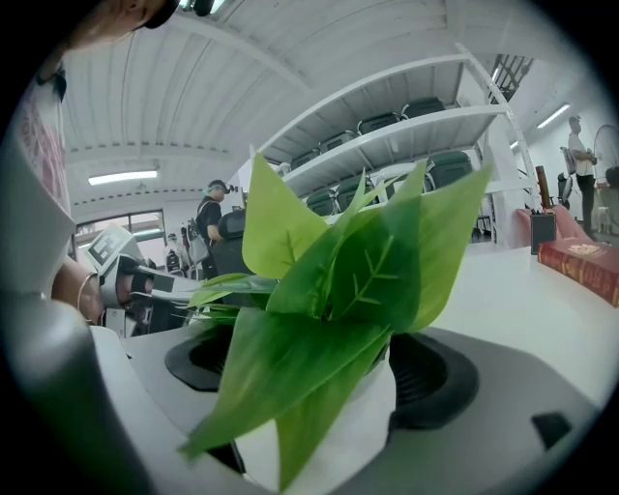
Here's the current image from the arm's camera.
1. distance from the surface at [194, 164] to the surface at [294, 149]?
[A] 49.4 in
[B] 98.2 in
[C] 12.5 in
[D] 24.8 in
B
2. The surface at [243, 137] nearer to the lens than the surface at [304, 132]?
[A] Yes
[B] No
B
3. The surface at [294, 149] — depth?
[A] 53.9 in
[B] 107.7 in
A
